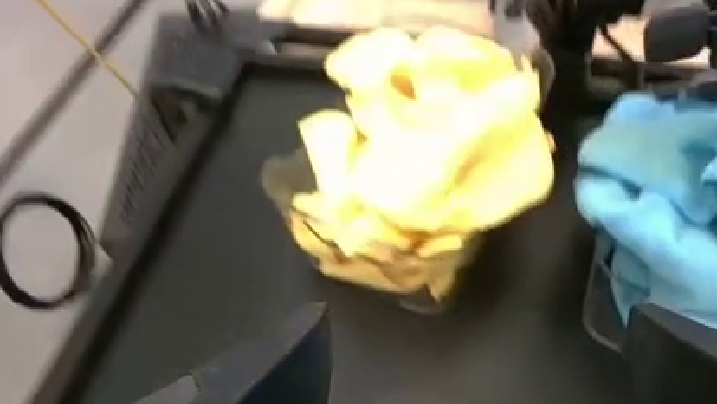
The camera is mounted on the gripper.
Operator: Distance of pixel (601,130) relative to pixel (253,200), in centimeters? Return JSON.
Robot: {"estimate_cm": 33.9}
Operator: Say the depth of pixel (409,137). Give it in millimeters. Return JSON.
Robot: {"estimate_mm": 414}
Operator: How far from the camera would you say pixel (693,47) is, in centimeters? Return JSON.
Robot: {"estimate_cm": 34.6}
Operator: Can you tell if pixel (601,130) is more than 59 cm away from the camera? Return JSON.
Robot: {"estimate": false}
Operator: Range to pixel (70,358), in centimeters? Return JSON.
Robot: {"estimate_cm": 49.4}
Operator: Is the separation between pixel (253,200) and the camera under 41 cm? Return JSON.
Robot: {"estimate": false}
